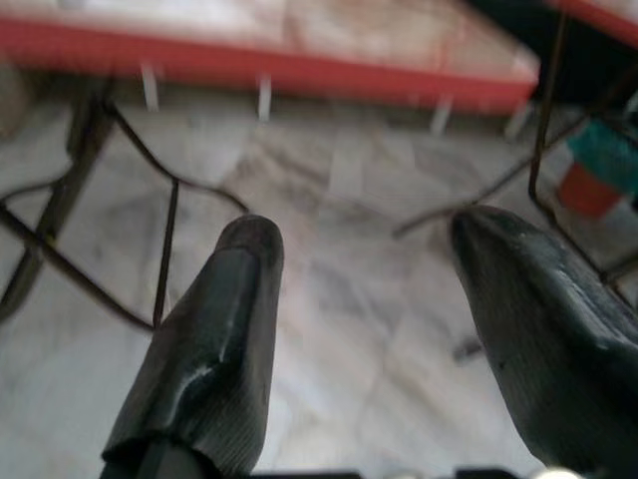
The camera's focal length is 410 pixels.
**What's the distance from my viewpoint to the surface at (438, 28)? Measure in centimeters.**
Close to 29.9 centimeters.

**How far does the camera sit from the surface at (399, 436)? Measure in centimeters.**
The depth is 81.8 centimeters.

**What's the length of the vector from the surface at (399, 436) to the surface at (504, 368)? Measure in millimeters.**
That's roughly 846 millimeters.

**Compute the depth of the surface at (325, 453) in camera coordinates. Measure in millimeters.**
Its depth is about 768 millimeters.

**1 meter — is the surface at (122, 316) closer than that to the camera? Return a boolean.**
True

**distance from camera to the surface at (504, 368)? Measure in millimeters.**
I'd say 77 millimeters.

